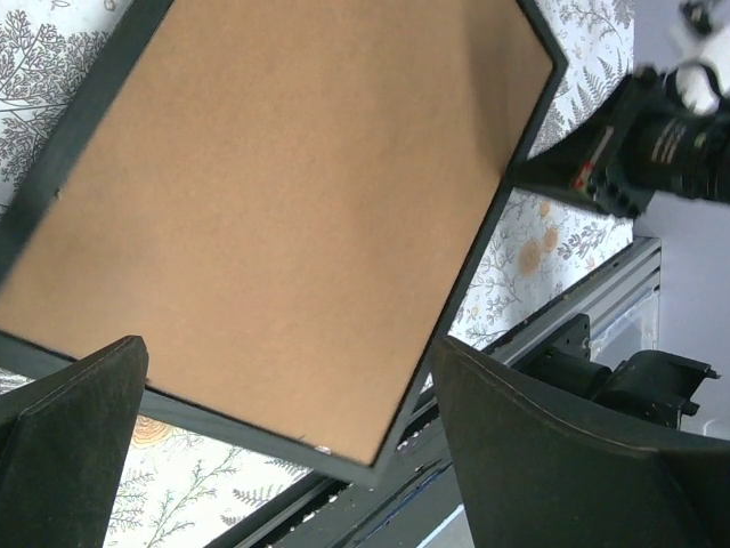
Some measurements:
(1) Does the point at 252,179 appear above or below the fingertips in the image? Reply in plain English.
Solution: The point at 252,179 appears above the fingertips in the image.
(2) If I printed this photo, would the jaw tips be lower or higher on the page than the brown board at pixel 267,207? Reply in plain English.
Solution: The jaw tips are lower in the photo.
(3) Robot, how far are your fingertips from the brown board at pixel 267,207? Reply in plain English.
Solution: Measured at the fingertips, my distance to the brown board at pixel 267,207 is 7.1 in.
